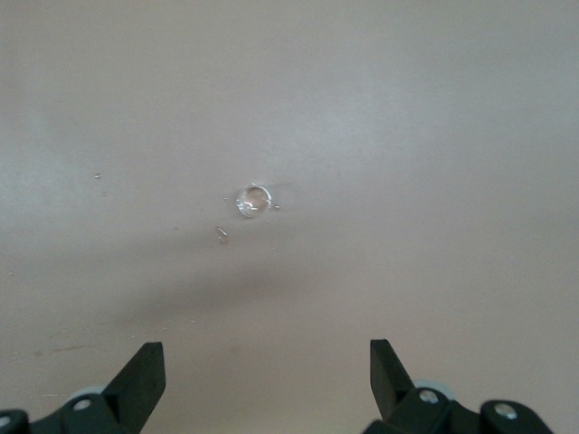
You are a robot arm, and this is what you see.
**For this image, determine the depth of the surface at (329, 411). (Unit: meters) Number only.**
0.643

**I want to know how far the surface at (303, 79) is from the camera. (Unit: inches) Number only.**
22.3

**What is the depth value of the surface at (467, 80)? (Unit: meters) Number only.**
0.572

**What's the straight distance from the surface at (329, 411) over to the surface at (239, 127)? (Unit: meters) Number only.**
0.536

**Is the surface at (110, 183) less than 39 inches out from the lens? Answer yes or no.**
Yes

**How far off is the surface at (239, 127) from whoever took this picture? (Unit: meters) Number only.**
0.573

